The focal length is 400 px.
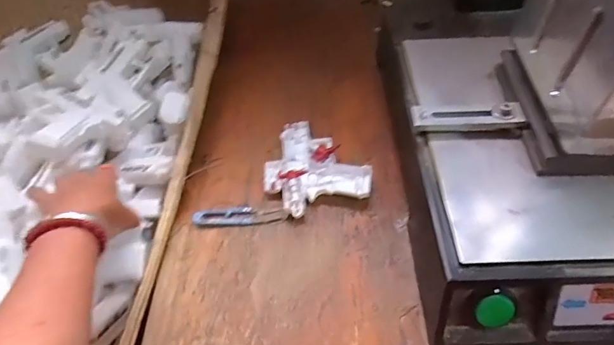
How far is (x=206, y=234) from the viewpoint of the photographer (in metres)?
0.474

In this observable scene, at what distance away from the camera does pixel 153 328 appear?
16.16 inches

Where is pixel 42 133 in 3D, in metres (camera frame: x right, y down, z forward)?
(-0.336, -0.049, 0.519)

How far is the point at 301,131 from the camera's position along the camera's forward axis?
563 mm

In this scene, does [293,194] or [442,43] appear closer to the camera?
[293,194]

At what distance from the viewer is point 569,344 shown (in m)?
0.379

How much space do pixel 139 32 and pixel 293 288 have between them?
490 millimetres

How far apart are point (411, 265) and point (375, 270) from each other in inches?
1.58

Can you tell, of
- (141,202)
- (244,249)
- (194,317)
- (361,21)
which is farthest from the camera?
(361,21)

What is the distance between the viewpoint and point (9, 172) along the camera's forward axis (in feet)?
1.768

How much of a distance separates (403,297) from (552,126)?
0.227 m

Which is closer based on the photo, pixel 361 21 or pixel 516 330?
pixel 516 330

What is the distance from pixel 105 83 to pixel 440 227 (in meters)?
0.521

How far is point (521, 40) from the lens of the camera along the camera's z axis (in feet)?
1.497

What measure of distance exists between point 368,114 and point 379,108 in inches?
0.71

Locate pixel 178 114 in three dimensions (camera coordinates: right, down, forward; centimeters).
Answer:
(-17.6, -7.9, 55.5)

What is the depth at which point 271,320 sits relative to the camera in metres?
0.411

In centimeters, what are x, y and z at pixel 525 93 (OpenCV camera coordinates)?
(23.8, -8.6, 43.6)

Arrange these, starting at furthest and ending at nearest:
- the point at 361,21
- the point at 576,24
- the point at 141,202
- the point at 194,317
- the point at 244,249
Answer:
the point at 361,21, the point at 141,202, the point at 244,249, the point at 194,317, the point at 576,24

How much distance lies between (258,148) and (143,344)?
278mm

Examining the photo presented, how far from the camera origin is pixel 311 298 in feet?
1.395

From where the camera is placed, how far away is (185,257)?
458 millimetres

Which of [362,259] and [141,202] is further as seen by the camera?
[141,202]
